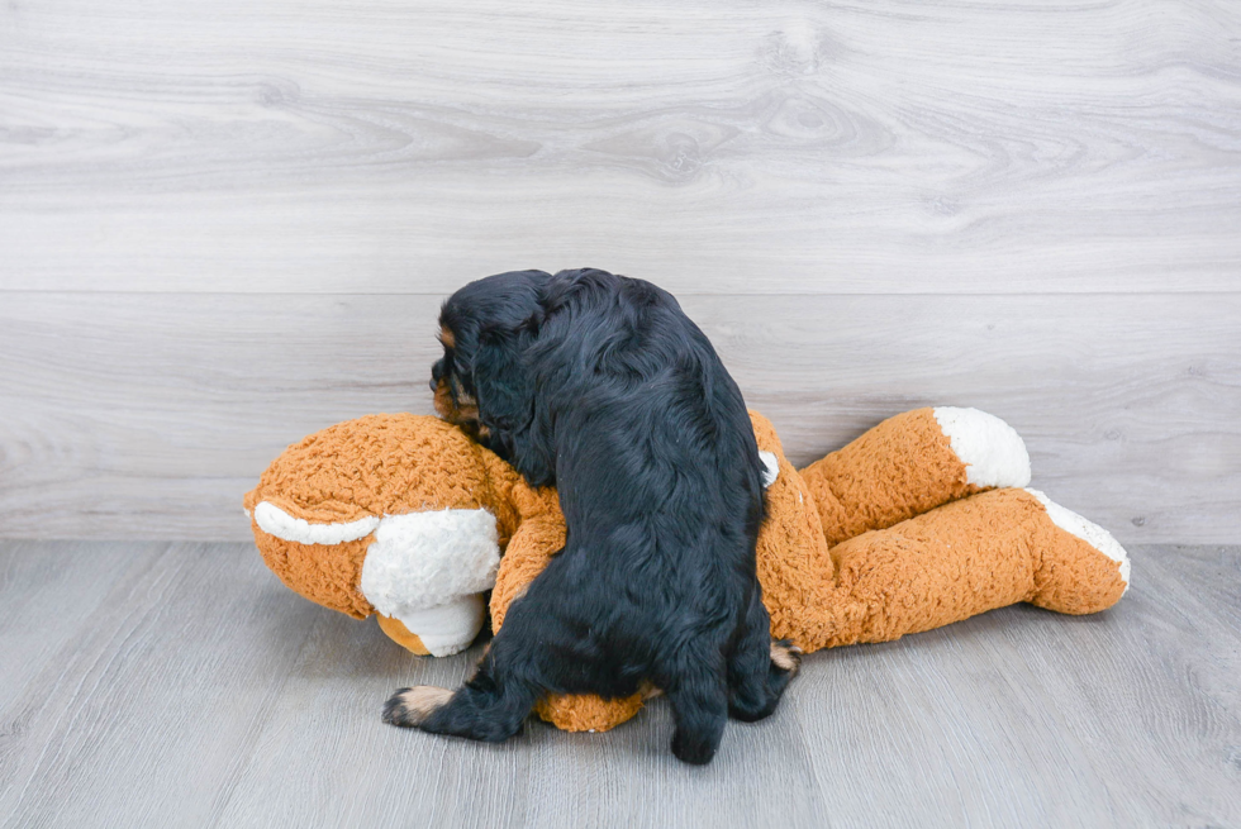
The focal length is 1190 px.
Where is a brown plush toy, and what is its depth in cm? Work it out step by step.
Position in the image: (816, 534)
Opposite edges: (258, 534), (1120, 547)
Size in pixels = √((1120 - 258)² + (547 - 534)²) = 862 px
Actual size ≈ 59.0 cm
Distance = focal length × actual size / size in pixels = 1190 × 59.0 / 862 = 81.5 cm
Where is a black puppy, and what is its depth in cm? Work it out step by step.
Position in the image: (619, 508)
Opposite edges: (566, 272), (680, 758)
Size in pixels = √((680 - 566)² + (758 - 272)²) = 499 px
Actual size ≈ 30.2 cm
Distance = focal length × actual size / size in pixels = 1190 × 30.2 / 499 = 72.0 cm
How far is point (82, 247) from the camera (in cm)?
91.9
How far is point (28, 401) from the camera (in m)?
0.958
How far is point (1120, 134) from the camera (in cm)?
89.4
